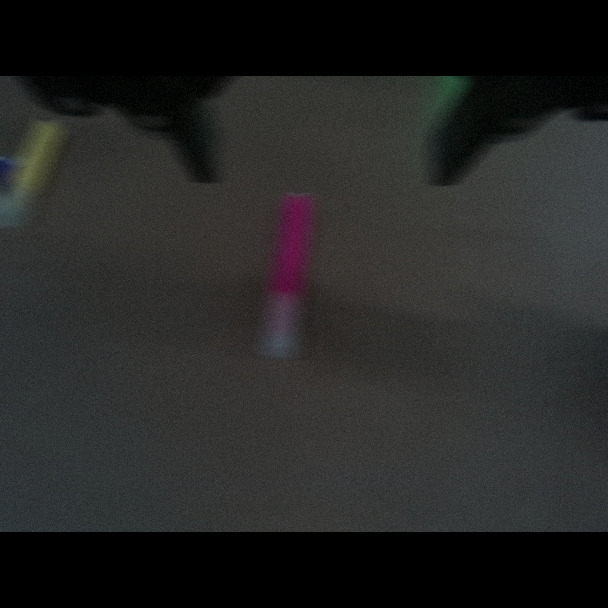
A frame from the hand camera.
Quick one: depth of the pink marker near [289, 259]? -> Roughly 22.1 centimetres from the viewpoint.
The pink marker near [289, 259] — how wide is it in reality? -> It's about 1.6 centimetres across.
